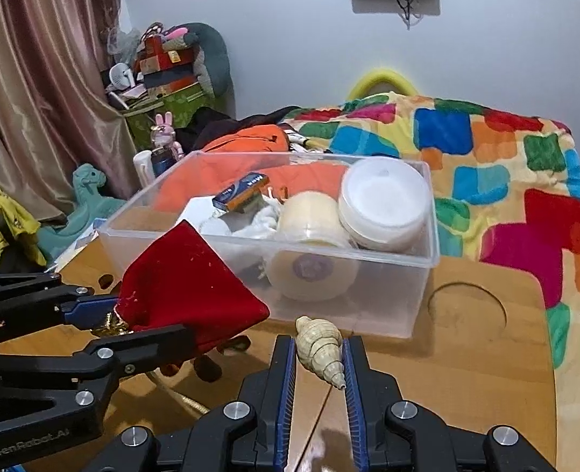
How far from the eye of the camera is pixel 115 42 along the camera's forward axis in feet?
5.447

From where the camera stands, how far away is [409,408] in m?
0.071

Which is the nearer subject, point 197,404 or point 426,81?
point 197,404

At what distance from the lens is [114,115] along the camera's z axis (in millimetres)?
1679

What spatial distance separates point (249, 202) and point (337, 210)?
0.265ft

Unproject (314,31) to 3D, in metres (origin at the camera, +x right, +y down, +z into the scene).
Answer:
(0.106, -1.061, 1.485)

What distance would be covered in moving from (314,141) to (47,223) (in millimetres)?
1540

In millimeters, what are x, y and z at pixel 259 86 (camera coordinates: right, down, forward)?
(-191, -877, 1810)

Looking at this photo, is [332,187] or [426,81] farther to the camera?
[426,81]

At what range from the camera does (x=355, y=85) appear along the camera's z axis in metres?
1.594

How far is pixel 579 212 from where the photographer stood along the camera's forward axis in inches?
17.07

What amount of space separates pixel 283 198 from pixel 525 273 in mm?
246

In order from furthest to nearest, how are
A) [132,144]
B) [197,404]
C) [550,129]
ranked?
1. [132,144]
2. [550,129]
3. [197,404]

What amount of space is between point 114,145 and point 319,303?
6.442ft

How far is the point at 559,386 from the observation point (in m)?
0.271

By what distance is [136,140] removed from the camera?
5.863 ft

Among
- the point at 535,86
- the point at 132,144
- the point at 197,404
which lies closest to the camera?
the point at 197,404

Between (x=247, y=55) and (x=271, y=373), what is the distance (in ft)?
6.431

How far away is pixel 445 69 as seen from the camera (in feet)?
4.383

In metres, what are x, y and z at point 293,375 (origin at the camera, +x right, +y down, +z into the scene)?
(0.001, 0.044, 0.098)

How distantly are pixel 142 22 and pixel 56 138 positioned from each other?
969 millimetres

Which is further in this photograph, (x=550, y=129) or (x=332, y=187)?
(x=550, y=129)

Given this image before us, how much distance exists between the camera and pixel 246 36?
1.631 metres
